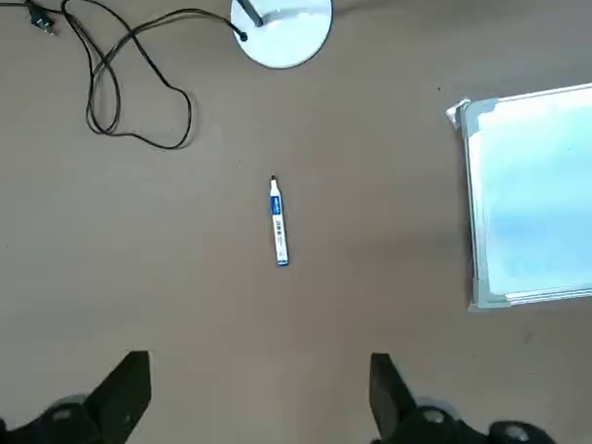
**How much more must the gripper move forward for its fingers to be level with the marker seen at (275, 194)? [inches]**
About 16.4 inches.

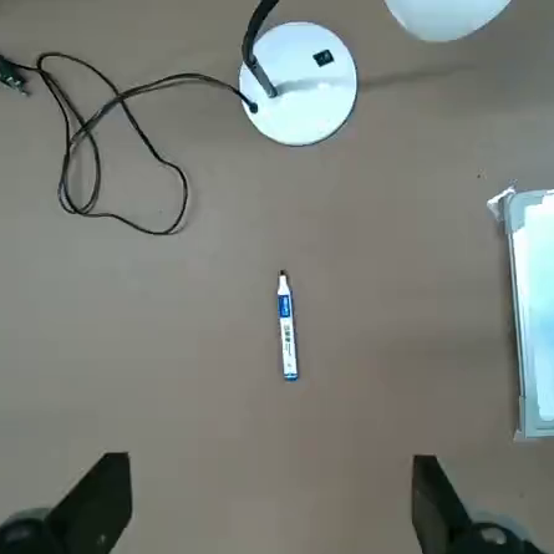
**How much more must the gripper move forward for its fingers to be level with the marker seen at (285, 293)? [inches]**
About 17.4 inches.

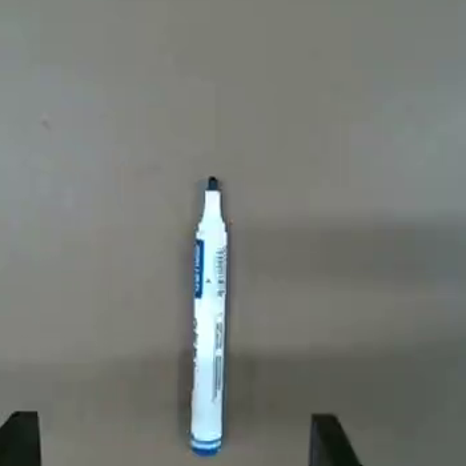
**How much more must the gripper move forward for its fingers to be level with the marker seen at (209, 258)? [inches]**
About 4.0 inches.

